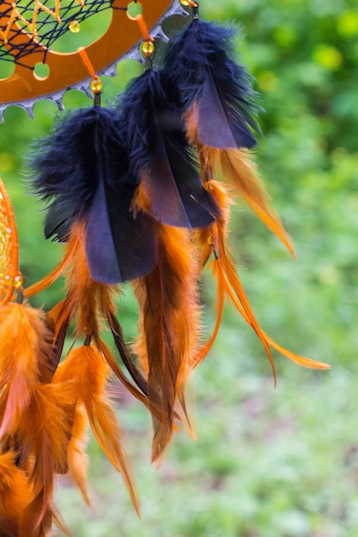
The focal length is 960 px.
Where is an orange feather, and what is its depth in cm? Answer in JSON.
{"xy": [167, 327], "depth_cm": 48.3}
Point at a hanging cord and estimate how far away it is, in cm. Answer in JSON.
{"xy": [94, 76], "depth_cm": 46.5}
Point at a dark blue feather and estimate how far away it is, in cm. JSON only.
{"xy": [95, 195], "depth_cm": 46.2}
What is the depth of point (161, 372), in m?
0.485
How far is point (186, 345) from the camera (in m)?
0.490
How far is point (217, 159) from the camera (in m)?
0.480
